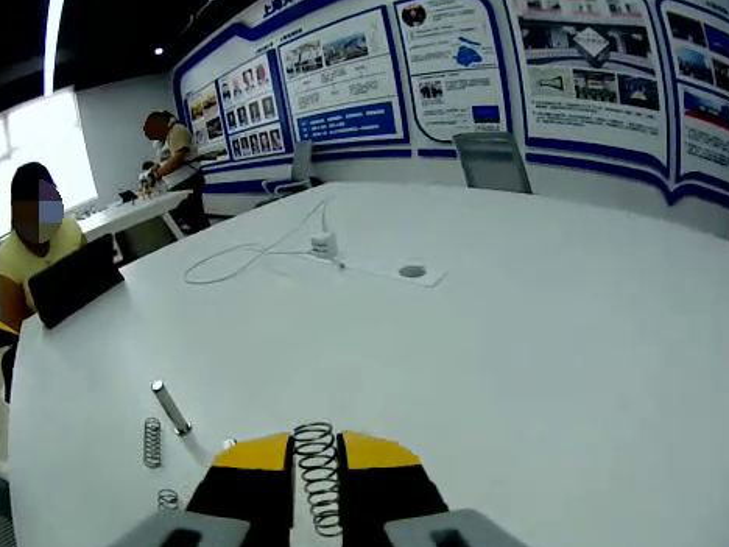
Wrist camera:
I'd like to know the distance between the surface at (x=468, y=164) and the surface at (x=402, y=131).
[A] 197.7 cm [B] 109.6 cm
B
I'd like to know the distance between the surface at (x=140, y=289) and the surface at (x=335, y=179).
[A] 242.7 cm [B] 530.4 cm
A
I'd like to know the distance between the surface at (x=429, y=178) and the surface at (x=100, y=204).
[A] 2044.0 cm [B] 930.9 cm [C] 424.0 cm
C
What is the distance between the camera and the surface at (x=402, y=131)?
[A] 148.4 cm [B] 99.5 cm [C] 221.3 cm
C
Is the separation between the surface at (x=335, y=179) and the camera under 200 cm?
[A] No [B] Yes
A
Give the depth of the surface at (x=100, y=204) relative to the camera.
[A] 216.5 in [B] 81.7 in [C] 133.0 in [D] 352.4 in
C
